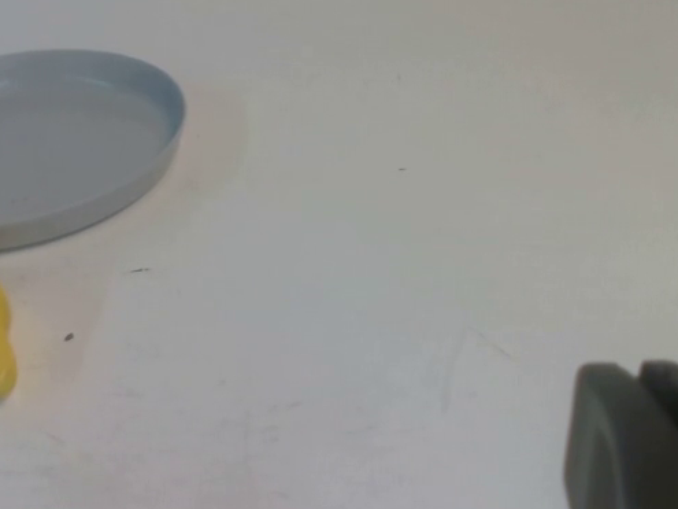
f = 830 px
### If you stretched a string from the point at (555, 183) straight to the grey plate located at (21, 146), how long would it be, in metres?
Approx. 0.294 m.

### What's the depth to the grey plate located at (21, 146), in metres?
Approx. 0.469 m.

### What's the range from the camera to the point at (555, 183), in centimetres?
Approx. 43.5 cm.

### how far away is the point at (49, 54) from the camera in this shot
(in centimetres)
Approx. 53.2 cm.

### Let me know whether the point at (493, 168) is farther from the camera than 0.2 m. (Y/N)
Y.

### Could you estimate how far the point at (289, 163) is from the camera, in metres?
Approx. 0.458 m.

